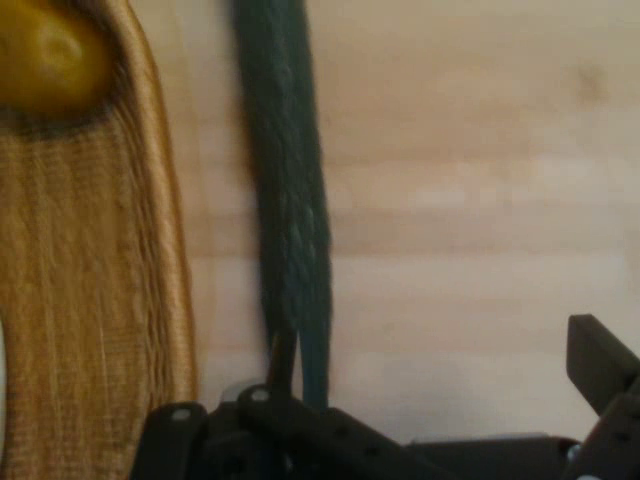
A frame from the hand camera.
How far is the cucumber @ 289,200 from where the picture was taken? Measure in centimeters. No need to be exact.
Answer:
Looks like 31 cm.
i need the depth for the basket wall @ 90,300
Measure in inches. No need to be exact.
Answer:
About 12 in from the camera.
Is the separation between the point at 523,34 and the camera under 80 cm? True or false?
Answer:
True.
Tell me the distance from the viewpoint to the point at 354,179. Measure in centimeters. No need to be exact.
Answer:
Close to 32 cm.
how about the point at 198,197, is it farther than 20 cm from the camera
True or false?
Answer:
True.
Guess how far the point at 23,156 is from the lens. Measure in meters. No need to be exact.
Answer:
I'd say 0.33 m.
